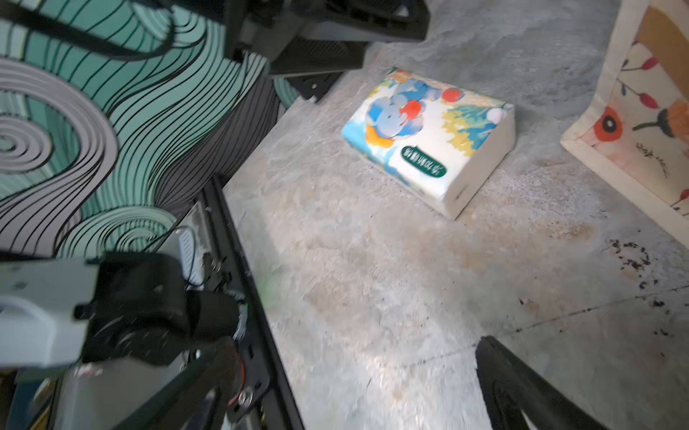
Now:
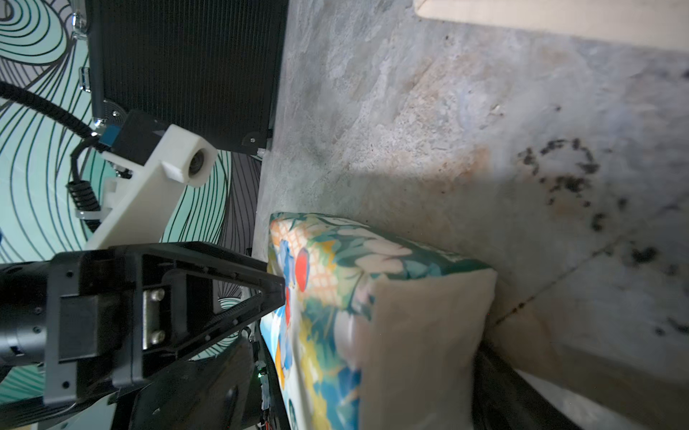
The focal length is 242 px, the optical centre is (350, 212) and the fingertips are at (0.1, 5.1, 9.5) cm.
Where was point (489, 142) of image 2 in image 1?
[593, 225]
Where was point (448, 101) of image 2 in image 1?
[571, 190]
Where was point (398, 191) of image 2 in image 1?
[507, 219]
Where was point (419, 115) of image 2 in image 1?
[544, 184]
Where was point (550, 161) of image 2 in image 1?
[627, 251]
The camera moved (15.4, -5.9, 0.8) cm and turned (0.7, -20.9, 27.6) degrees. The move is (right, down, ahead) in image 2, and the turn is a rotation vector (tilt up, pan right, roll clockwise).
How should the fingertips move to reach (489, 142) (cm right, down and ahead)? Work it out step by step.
In image 1: (593, 225)
Lens distortion: small
Corrected for the turn = (593, 225) rotated by (-0.7, 20.9, -27.6) degrees = (842, 13)
Parallax in x = 842 - 489 = 353 px
Pixels from centre = 842 - 350 = 492 px
Depth = (focal length * move right - pixels from centre * move ahead) / parallax = (242 * 15.4 - 492 * 0.8) / 353 = (3726.8 - 393.6) / 353 = 3333.2 / 353 = 9.4 cm
Right of the camera = (x - centre x) * depth / focal length = (489 - 350) * 9.4 / 242 = 5.4 cm
Down from the camera = (y - centre y) * depth / focal length = (142 - 212) * 9.4 / 242 = -2.7 cm
Offset = (right, down, depth) - fingertips = (5.4, -2.7, 9.4) - (0.1, 5.1, 9.5) = (5.3, -7.8, -0.1) cm
Between the fingers? no
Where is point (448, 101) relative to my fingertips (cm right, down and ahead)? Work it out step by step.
In image 1: (571, 190)
Lens distortion: small
Corrected for the turn = (571, 190) rotated by (-0.7, 20.9, -27.6) degrees = (753, -6)
Parallax in x = 753 - 448 = 305 px
Pixels from centre = 753 - 350 = 403 px
Depth = (focal length * move right - pixels from centre * move ahead) / parallax = (242 * 15.4 - 403 * 0.8) / 305 = (3726.8 - 322.4) / 305 = 3404.4 / 305 = 11.2 cm
Right of the camera ~ 4.5 cm
Down from the camera ~ -4.8 cm
Offset = (right, down, depth) - fingertips = (4.5, -4.8, 11.2) - (0.1, 5.1, 9.5) = (4.4, -9.9, 1.7) cm
Between the fingers? no
